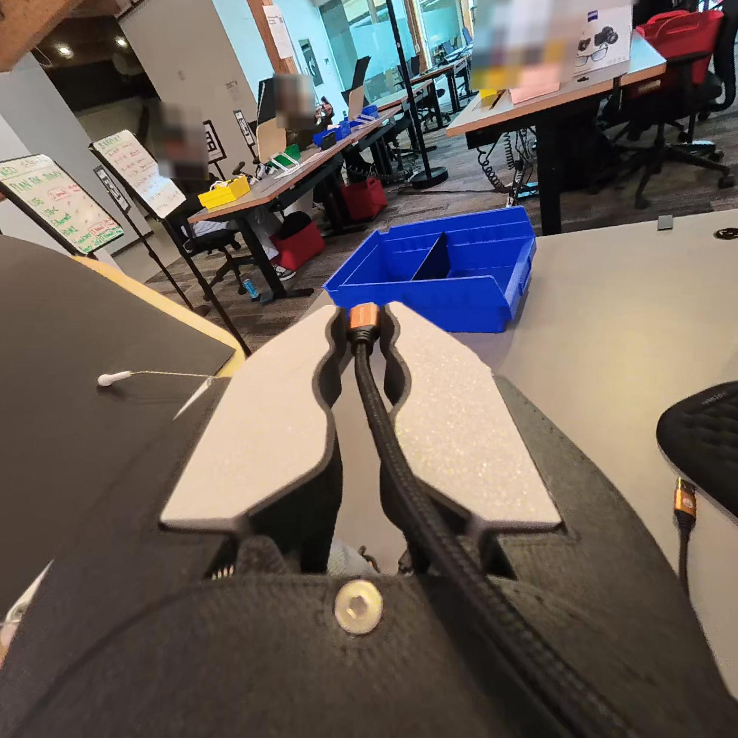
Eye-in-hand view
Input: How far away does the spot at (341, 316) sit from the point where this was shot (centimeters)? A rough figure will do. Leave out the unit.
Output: 12
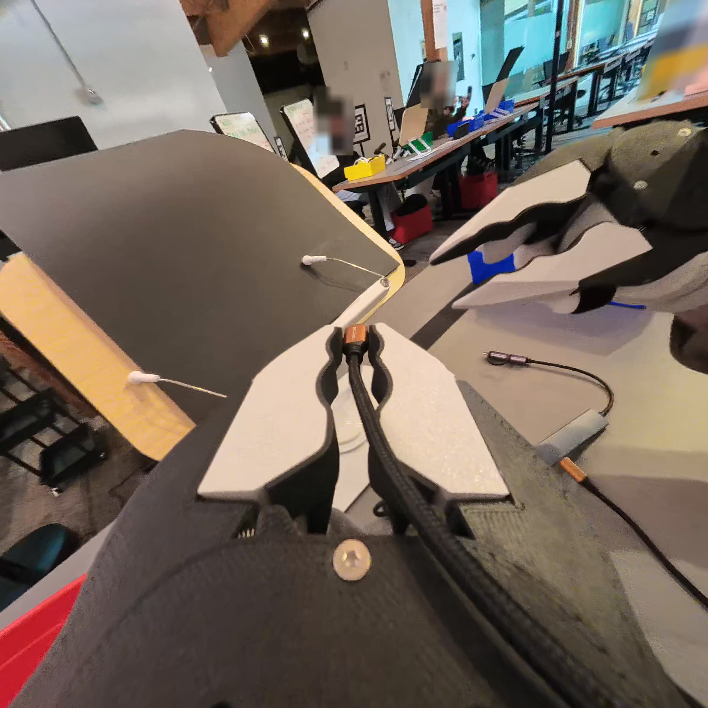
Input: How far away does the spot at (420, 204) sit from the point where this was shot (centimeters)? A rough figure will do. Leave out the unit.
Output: 290
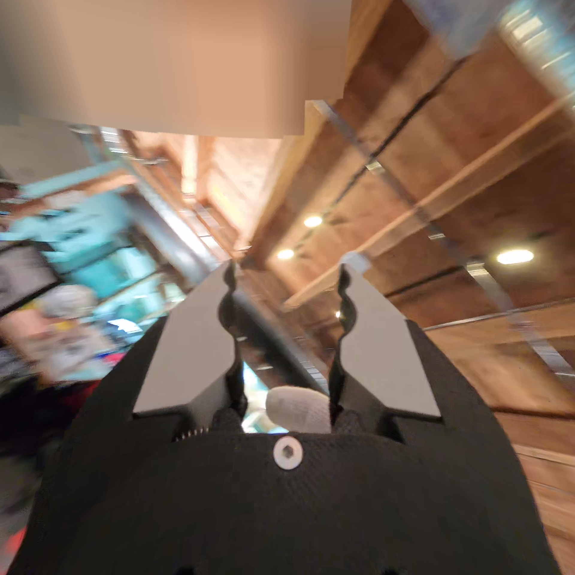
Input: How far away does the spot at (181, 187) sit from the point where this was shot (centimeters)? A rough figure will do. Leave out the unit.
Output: 452
